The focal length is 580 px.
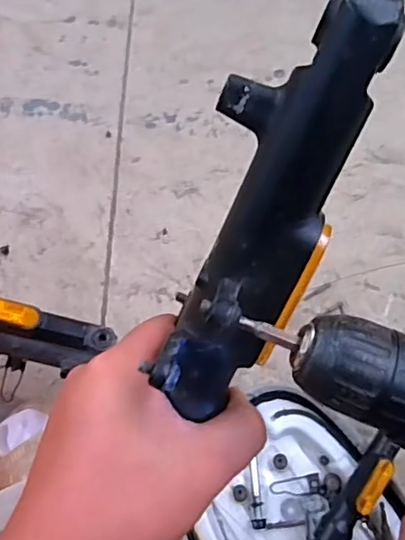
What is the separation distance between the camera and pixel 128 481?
0.235 m

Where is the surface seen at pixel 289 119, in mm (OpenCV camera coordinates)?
(33, -57, 218)

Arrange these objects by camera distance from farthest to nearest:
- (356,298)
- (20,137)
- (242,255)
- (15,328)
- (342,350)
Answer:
(20,137), (356,298), (15,328), (242,255), (342,350)

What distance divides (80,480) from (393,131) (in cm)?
89.1

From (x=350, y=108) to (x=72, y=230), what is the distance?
78.0 cm

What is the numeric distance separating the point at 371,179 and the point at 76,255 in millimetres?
504

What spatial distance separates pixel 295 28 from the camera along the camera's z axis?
43.31 inches

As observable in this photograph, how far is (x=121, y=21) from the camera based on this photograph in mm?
1114

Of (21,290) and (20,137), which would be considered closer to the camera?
(21,290)

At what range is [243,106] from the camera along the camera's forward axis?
0.223 meters

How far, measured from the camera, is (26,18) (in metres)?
1.134

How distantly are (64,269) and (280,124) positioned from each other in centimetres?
74.4

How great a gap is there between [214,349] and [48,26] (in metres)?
1.060

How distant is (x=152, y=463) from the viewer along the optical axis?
9.38 inches

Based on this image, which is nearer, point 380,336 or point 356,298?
point 380,336

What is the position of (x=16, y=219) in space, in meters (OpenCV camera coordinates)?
(-0.305, -0.084, 0.959)

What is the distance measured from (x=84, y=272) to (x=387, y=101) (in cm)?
58.8

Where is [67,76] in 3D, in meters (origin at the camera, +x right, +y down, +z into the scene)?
(-0.251, -0.363, 1.079)

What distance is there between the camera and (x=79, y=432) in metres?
0.246

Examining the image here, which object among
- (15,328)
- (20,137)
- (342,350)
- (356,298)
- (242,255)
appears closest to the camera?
(342,350)

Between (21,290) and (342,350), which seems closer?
(342,350)

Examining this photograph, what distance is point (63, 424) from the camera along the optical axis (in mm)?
253

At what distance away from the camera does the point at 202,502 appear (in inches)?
9.69
